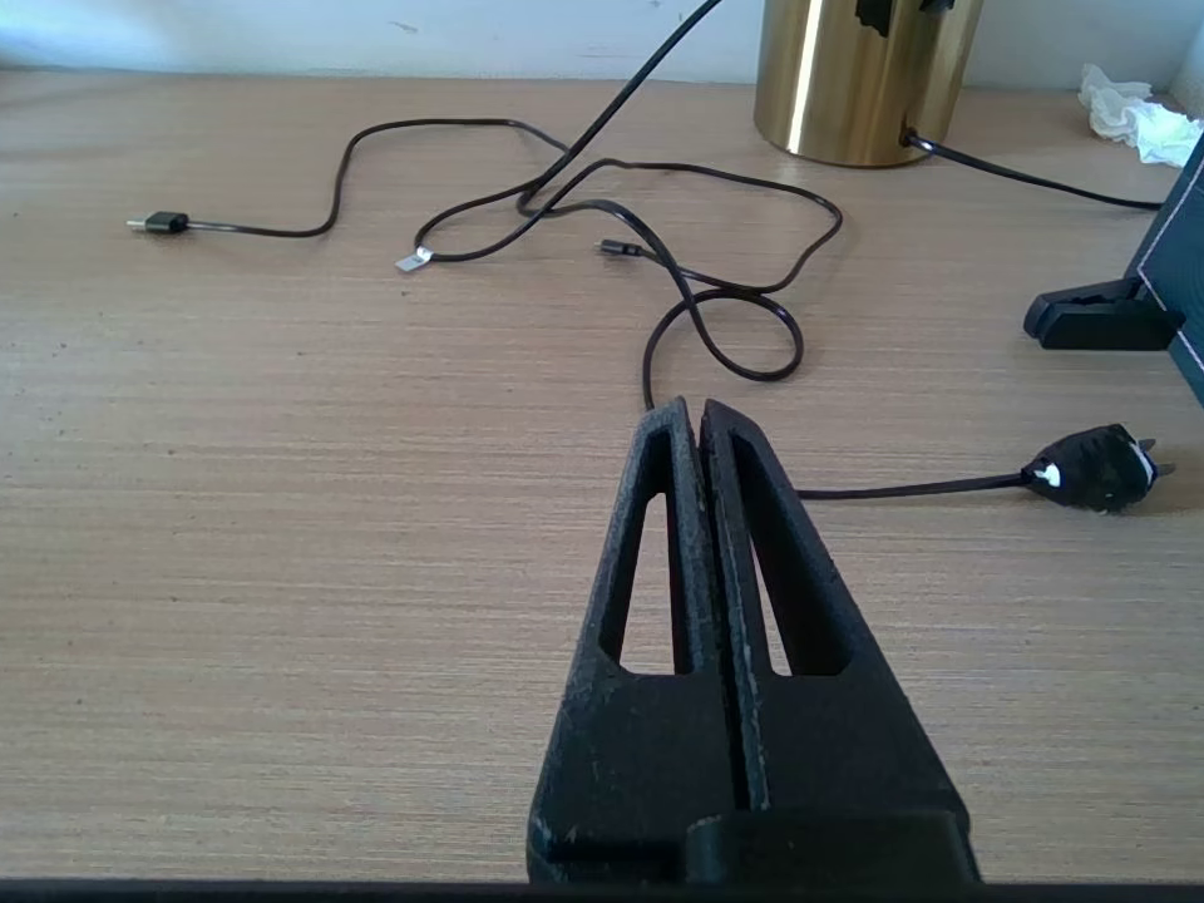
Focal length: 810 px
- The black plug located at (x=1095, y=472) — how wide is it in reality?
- 3.3 centimetres
